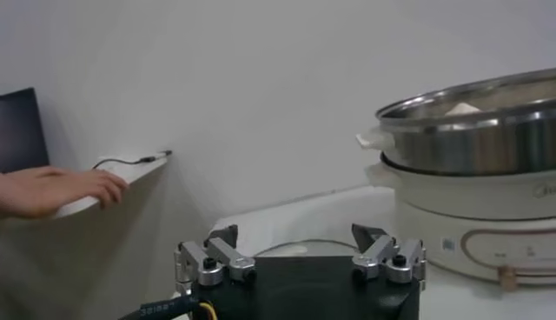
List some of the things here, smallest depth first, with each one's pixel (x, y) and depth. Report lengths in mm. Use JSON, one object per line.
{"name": "stainless steel steamer pot", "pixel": [504, 125], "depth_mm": 287}
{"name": "white electric cooker", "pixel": [502, 229], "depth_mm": 317}
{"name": "white electric cooker", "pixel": [284, 230], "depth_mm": 643}
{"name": "black monitor", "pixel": [23, 143], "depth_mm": 751}

